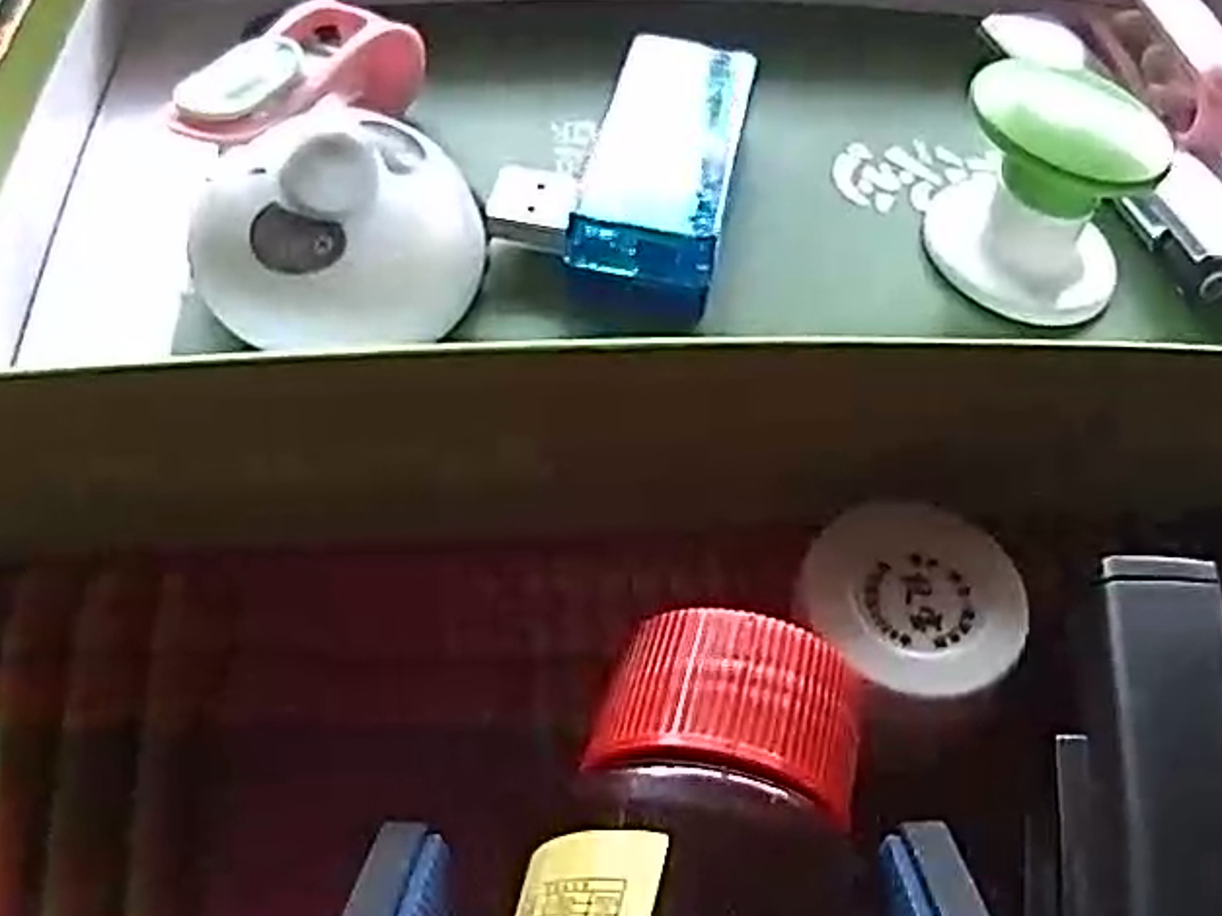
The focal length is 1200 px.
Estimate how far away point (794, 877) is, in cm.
10.5
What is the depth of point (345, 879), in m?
0.126
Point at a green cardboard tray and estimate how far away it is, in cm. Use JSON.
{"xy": [700, 443], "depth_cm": 13.8}
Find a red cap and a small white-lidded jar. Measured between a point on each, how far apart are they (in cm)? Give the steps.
Red cap: at (725, 702), depth: about 11.3 cm
Small white-lidded jar: at (915, 599), depth: about 13.2 cm
Difference in the image plane: about 2.4 cm
Depth difference = 13.2 - 11.3 = 1.9 cm
Straight-line distance = sqrt(difference in the image plane^2 + depth difference^2) = sqrt(2.4^2 + 1.9^2) = 3.1 cm
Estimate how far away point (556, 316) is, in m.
0.173
